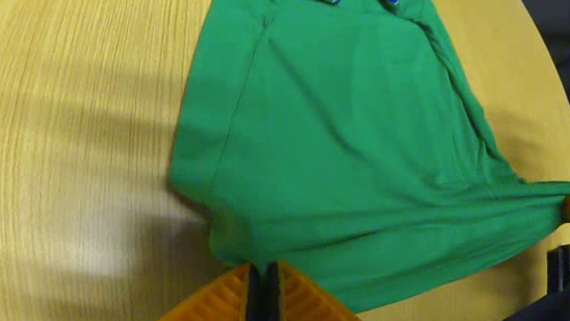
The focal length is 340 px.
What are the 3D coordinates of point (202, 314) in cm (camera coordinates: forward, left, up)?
(9.9, 2.7, -5.9)

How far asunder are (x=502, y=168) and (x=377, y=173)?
0.164m

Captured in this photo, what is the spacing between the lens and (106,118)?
0.649 ft

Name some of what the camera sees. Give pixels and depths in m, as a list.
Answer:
- green polo shirt (331,115): 0.236 m

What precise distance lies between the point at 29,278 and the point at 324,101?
24.9cm

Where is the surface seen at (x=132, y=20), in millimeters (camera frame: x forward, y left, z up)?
(219, 119, 123)

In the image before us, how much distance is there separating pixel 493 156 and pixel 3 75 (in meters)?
0.438

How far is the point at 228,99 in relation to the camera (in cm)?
21.8

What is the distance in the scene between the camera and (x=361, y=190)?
0.758 ft

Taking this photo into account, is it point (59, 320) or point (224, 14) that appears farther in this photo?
point (224, 14)

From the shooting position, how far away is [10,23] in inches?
6.97

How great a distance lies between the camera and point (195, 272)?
19.4cm

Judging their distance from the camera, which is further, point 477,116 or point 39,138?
point 477,116

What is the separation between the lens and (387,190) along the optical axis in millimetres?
237

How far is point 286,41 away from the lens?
9.55 inches

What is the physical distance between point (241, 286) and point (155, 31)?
21.1 centimetres

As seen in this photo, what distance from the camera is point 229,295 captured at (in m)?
0.113

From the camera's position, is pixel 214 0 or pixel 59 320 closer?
pixel 59 320
